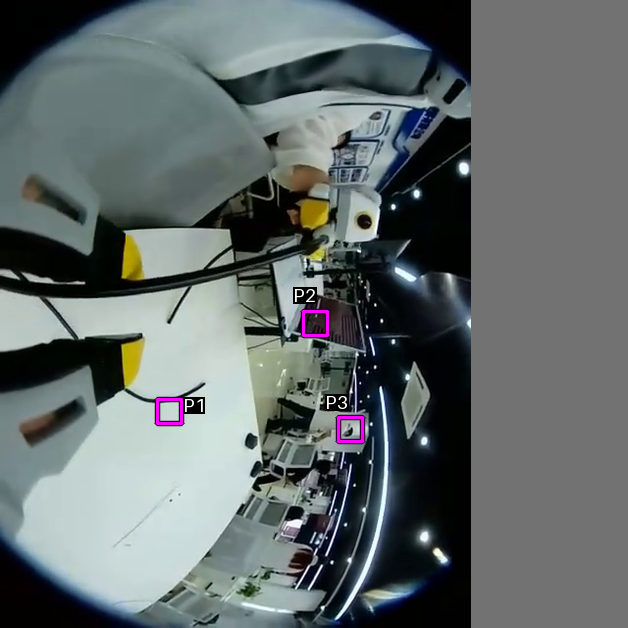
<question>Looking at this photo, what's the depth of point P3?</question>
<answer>284.5 cm</answer>
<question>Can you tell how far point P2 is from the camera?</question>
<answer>63.8 cm</answer>
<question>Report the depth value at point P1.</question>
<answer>38.6 cm</answer>
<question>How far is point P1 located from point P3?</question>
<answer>380.8 cm</answer>
